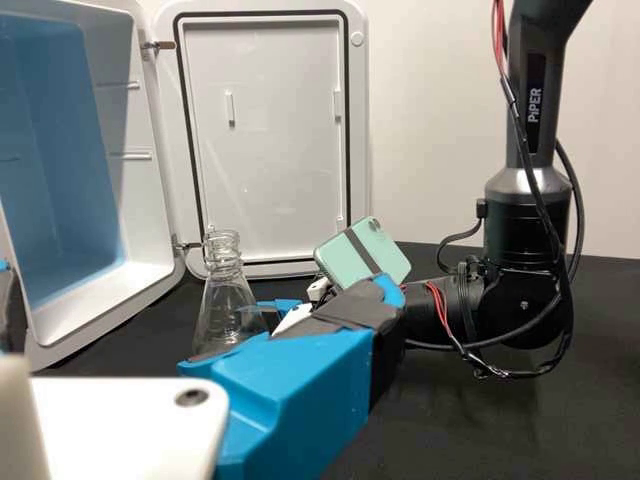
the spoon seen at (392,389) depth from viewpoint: not in the image
